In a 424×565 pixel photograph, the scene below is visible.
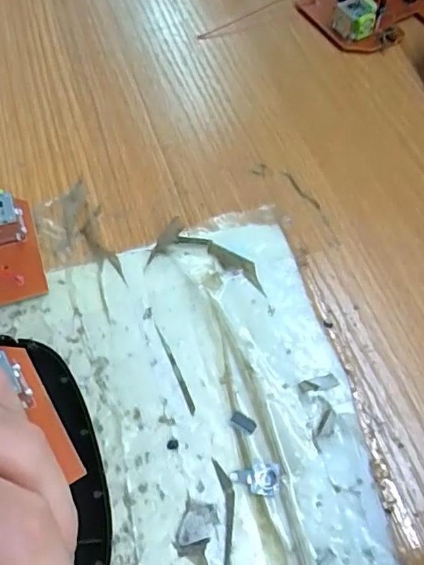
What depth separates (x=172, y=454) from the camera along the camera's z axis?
17.1 centimetres

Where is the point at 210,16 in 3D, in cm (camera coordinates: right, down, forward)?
(-0.1, -15.0, 28.6)

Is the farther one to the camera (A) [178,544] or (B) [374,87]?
(B) [374,87]

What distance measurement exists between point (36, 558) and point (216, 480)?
2.76 inches

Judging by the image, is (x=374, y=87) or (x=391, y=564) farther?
(x=374, y=87)

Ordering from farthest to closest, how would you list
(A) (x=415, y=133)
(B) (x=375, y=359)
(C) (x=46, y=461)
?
(A) (x=415, y=133) > (B) (x=375, y=359) > (C) (x=46, y=461)

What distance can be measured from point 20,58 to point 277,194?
0.156 m

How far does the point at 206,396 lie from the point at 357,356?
5.9 centimetres

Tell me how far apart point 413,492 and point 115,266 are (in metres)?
0.137

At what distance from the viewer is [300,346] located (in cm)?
18.9

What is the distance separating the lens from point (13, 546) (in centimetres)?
10.6

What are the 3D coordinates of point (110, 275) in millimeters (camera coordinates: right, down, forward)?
(-41, -3, 204)

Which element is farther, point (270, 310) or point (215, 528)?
point (270, 310)

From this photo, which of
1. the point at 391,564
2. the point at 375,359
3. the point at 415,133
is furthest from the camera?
the point at 415,133

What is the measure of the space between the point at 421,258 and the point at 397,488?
0.093 metres

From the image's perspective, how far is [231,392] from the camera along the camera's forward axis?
0.180 m

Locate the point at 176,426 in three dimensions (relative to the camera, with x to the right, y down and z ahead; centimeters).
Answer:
(-1.2, 5.0, 17.5)

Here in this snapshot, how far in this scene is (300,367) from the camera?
0.185 m

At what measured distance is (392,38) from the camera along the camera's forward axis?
27.1cm

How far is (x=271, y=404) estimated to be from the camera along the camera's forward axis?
0.178m

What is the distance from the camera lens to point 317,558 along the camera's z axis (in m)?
0.156

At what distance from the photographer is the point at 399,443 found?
0.174 metres

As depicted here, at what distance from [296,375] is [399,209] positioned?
0.307ft
